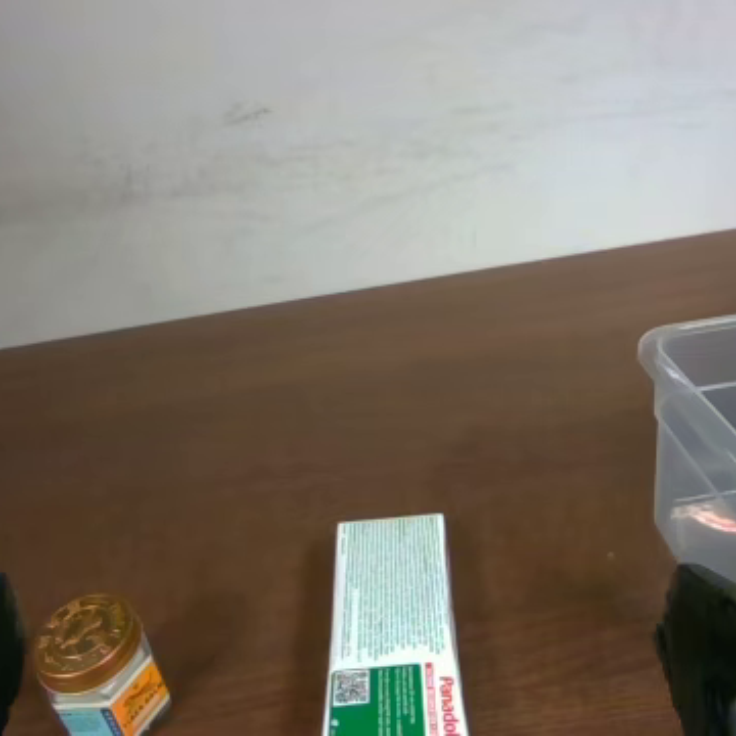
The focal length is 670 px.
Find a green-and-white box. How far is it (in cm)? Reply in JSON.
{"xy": [393, 671], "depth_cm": 24.4}
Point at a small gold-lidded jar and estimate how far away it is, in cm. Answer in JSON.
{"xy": [97, 671], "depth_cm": 23.8}
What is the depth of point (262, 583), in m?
0.328
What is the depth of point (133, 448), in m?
0.450
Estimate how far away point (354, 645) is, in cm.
25.7
